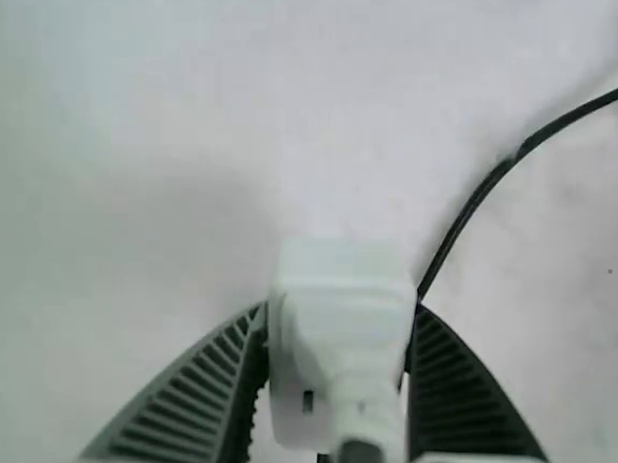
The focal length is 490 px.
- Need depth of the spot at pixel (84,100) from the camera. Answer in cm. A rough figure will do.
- Roughly 15 cm
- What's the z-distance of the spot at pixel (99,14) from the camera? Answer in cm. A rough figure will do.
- Roughly 14 cm
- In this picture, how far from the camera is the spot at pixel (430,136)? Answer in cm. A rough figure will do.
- Roughly 15 cm
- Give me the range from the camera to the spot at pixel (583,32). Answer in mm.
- Roughly 141 mm
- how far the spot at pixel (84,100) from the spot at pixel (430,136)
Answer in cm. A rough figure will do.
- Roughly 11 cm
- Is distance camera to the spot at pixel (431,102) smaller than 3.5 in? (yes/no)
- No
